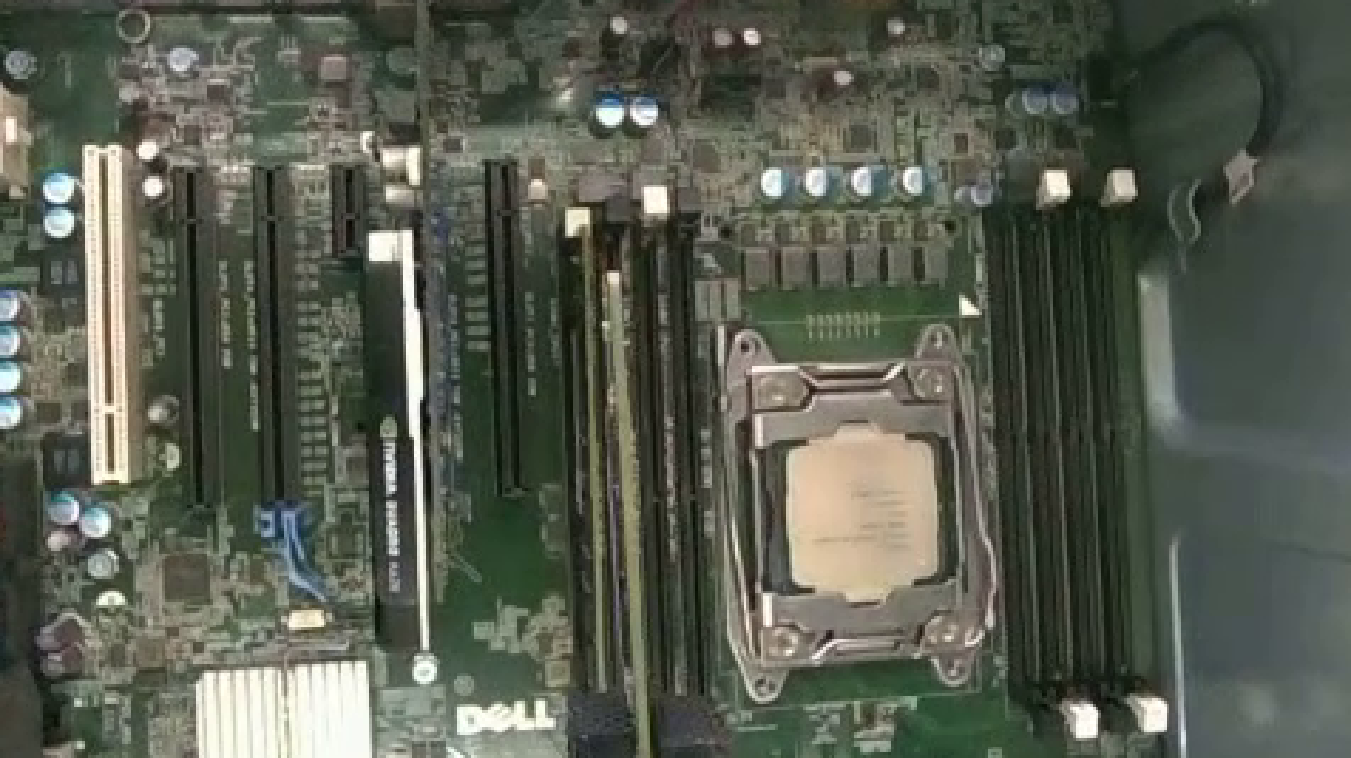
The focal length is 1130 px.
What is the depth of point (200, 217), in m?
0.292
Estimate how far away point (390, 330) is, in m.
0.235
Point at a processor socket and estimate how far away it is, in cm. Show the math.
Position in the image: (855, 512)
Endpoints: (840, 364), (866, 658)
Size in pixels = √((866 - 840)² + (658 - 364)²) = 295 px
Actual size ≈ 8.2 cm
Depth = focal length · actual size / size in pixels = 1130 · 8.2 / 295 = 31.4 cm
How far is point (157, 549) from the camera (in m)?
0.294
